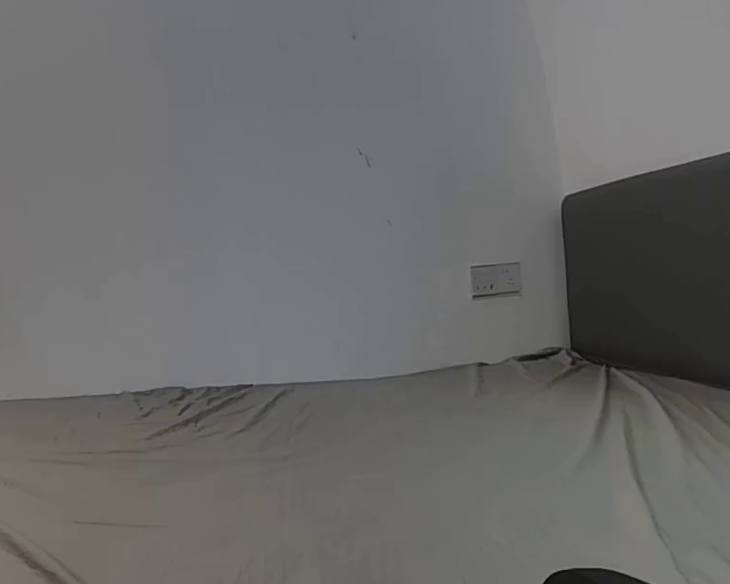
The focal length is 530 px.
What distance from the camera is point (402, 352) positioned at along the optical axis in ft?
5.283

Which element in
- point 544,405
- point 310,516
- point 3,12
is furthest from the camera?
point 3,12

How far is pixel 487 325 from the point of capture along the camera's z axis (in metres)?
1.678

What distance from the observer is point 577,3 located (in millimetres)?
1471

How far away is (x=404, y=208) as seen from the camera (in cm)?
161.1

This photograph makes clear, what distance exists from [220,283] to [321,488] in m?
0.868

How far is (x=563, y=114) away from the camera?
167.6 cm

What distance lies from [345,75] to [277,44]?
230mm

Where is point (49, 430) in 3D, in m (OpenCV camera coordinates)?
(-0.702, 0.321, 1.036)

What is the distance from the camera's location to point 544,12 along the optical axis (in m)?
1.655

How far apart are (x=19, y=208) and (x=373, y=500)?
1319mm

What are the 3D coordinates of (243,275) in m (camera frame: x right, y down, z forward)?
(-0.345, -0.049, 1.497)

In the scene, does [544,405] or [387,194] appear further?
[387,194]

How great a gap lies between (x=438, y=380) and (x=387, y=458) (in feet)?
1.998

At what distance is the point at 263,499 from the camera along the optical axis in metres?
0.710

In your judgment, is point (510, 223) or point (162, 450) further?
point (510, 223)

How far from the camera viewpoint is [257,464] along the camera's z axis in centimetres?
86.2

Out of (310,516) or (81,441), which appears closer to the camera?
(310,516)

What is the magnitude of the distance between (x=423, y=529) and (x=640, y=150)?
1.216 meters

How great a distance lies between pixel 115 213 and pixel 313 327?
668 millimetres

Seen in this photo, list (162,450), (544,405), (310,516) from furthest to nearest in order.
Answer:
(544,405) > (162,450) > (310,516)

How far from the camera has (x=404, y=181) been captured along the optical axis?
1.611 meters

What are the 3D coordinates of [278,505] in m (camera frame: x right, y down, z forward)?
(-0.108, 0.294, 0.691)
